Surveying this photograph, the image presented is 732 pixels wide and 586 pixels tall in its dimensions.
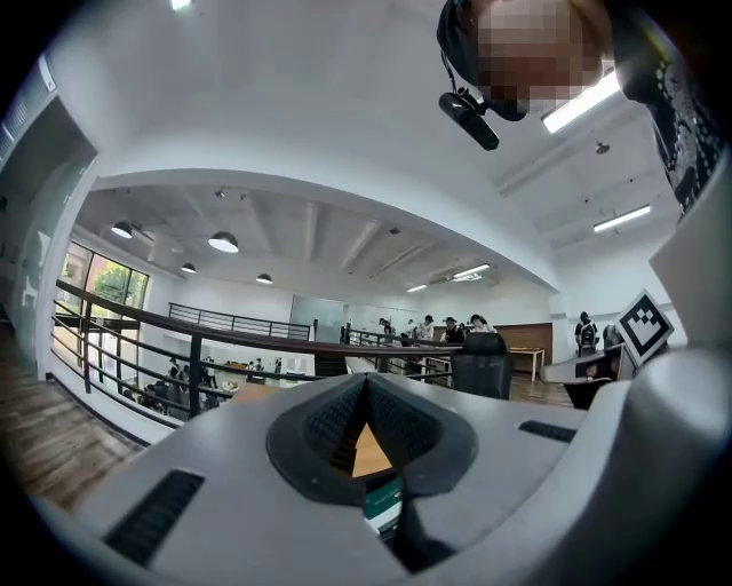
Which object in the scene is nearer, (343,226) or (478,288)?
(343,226)

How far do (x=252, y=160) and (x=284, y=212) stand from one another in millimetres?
3117

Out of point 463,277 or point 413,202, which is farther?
point 463,277

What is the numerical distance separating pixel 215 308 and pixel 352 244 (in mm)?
5420

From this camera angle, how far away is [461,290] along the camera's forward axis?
5.848 metres

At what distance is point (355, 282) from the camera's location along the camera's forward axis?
7067mm

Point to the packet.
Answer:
(383,504)

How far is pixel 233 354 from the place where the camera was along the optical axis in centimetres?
488.1

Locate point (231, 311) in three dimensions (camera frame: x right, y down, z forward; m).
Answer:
(-4.795, 0.800, 5.305)

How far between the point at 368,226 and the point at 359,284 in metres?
3.216

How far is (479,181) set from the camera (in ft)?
7.141

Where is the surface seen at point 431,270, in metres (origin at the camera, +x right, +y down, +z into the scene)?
(2.449, -0.698, 6.014)

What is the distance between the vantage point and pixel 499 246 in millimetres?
1906

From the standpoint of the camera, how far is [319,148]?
4.274 feet

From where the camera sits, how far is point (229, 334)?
0.892 meters

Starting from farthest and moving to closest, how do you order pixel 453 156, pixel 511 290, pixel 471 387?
pixel 511 290 → pixel 453 156 → pixel 471 387

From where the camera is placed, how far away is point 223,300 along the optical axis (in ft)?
17.109

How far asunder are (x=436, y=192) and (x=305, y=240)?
437.2 centimetres
